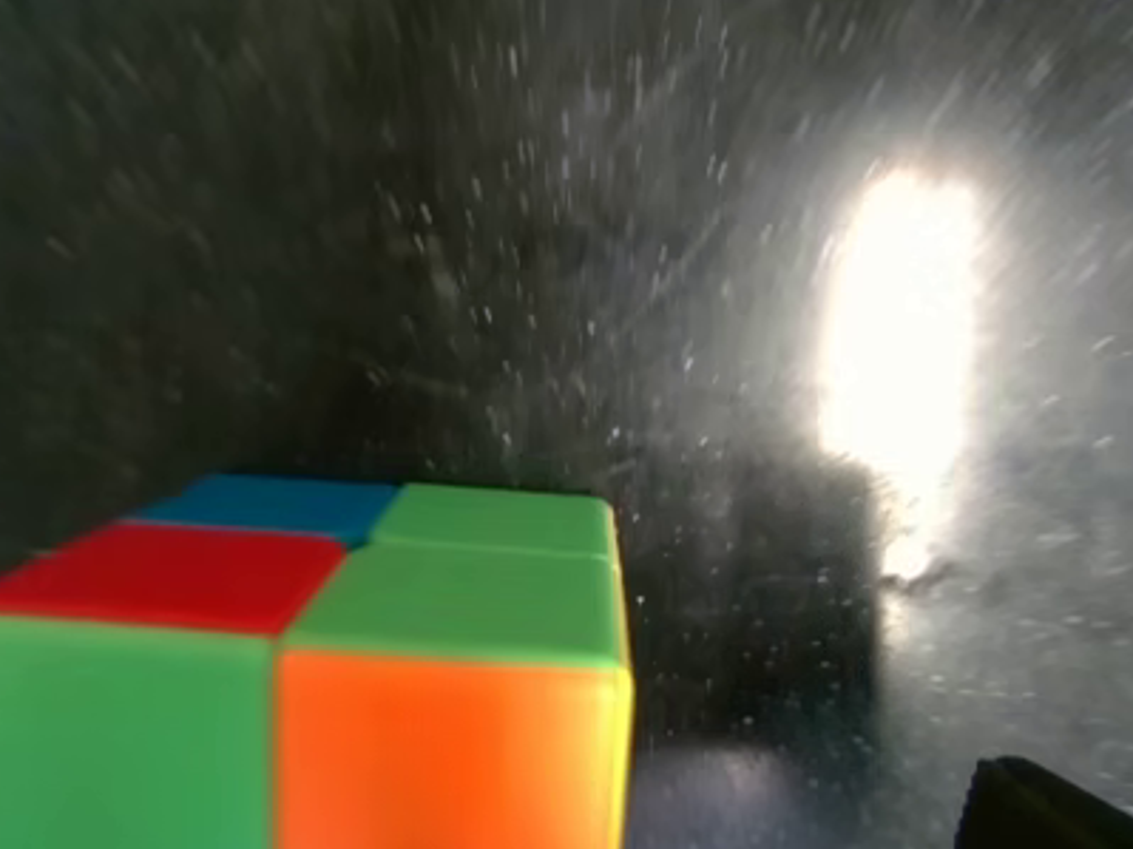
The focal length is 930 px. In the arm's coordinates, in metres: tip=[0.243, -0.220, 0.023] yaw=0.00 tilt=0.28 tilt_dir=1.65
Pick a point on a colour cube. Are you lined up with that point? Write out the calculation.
Colour cube: pixel (305, 748)
Spot straight below the gripper: (543, 756)
Error right in the picture ≈ -0.016 m
Error up in the picture ≈ 0.017 m
Picture right, in the arm's axes = (cos(yaw), sin(yaw)) = (cos(0.00), sin(0.00)) = (1.000, 0.000)
Picture up, in the arm's axes = (-sin(yaw), cos(yaw)) = (0.000, 1.000)
Move = error right × picture right + error up × picture up = -0.016 × (1.000, 0.000) + 0.017 × (0.000, 1.000) = (-0.016, 0.017) m
New position = tip + move = (0.243, -0.220) + (-0.016, 0.017) = (0.227, -0.203) m
Distance to move = √((-0.016)² + 0.017²) = 0.023 m
Lined up (within 0.02 m)? 0.023 ≥ 0.02, so no
